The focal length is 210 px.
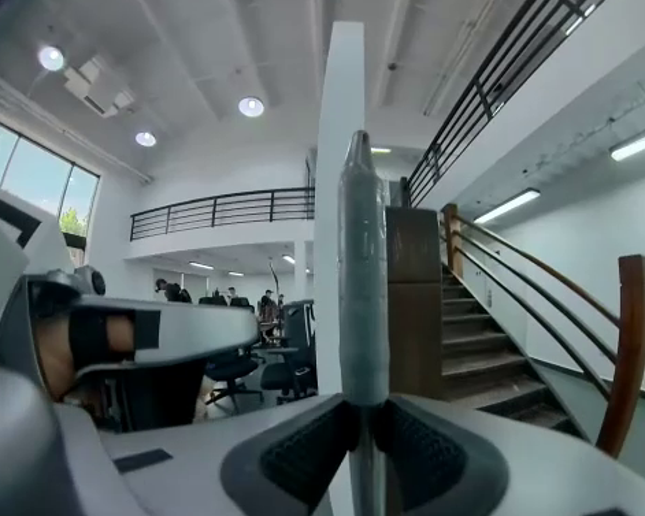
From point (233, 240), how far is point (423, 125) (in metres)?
5.201

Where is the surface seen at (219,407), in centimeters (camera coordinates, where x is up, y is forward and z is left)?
(-144.1, 173.8, 112.5)

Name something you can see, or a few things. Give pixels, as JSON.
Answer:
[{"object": "grey handle", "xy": [363, 281]}]

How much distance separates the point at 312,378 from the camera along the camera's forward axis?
161.7cm

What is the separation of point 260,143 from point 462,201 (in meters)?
4.803

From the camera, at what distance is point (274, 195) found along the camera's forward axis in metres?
4.807

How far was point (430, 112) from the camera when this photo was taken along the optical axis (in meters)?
4.204

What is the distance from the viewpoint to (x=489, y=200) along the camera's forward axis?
237.2 cm

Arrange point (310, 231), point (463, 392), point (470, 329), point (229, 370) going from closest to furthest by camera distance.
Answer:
point (463, 392) → point (470, 329) → point (229, 370) → point (310, 231)

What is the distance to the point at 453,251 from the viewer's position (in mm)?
2246

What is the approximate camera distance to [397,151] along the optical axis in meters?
4.460

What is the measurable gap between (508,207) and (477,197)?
0.443 meters

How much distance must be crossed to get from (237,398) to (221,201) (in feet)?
14.772

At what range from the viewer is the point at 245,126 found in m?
5.053

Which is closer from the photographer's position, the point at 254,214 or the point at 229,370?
the point at 229,370

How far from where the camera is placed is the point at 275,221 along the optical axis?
467.1 centimetres

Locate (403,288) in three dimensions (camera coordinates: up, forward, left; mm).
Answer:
(-52, 347, -144)

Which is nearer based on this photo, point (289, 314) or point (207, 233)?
point (289, 314)
